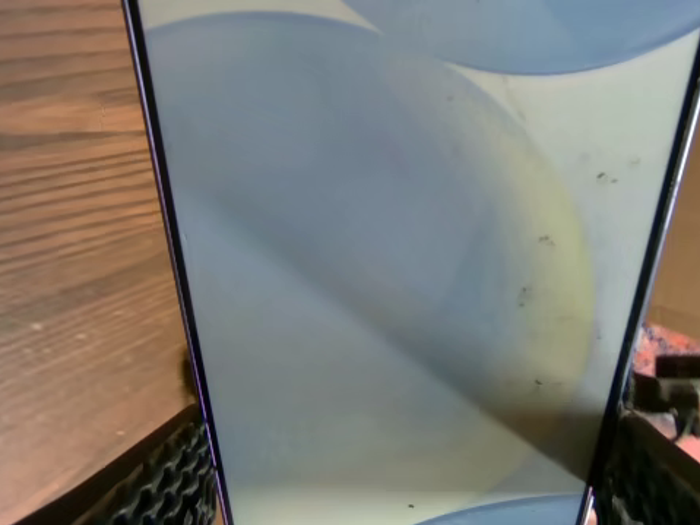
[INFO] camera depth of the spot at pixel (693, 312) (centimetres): 84.2
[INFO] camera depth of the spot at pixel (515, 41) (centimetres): 6.0
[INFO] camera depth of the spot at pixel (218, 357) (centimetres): 8.3
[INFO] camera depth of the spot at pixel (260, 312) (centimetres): 7.9
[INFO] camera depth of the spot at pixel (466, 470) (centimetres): 9.1
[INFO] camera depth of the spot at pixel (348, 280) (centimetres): 7.6
